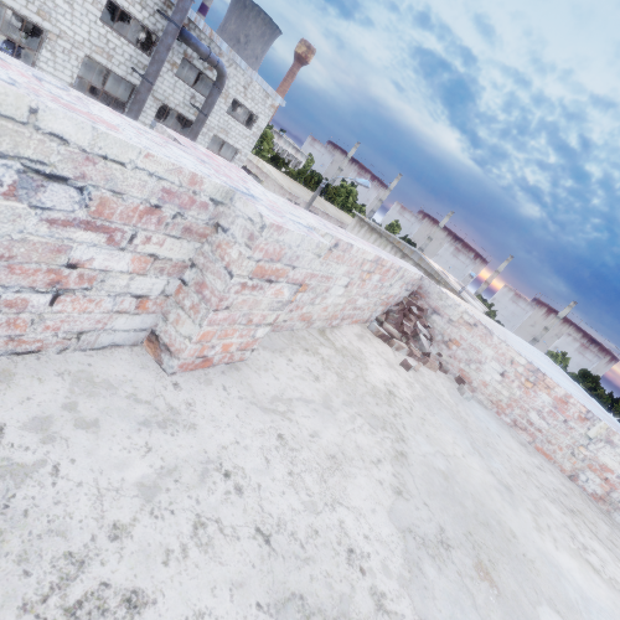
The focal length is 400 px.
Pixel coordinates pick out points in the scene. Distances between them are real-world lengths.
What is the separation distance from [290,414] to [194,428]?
25.2 inches

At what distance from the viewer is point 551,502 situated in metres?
3.61

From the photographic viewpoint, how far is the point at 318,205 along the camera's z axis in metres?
60.3

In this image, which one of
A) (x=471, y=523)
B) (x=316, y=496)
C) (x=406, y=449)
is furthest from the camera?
(x=406, y=449)

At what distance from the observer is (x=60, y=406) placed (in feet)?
4.10

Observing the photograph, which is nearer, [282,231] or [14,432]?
[14,432]

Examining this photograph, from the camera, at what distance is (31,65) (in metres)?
17.8

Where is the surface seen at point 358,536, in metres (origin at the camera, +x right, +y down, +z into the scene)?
(0.21, 0.96, 1.60)

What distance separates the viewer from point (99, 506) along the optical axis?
106 centimetres

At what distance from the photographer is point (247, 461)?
5.12 feet

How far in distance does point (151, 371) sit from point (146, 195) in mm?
751

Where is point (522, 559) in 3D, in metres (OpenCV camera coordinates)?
(1.31, 1.55, 2.33)

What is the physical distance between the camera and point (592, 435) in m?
4.76

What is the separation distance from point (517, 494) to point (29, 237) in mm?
3735

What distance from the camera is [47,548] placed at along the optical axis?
90cm

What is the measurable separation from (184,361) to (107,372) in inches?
12.3

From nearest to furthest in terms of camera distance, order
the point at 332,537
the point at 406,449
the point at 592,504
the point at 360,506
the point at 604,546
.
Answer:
1. the point at 332,537
2. the point at 360,506
3. the point at 406,449
4. the point at 604,546
5. the point at 592,504

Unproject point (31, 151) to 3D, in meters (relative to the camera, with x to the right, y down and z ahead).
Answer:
(-0.65, -0.36, 0.95)

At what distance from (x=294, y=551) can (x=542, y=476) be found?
3934mm

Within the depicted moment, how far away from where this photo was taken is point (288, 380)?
2364mm

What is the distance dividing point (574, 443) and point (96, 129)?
580 cm

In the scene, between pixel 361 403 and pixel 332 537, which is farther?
pixel 361 403

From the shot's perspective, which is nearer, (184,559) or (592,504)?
(184,559)
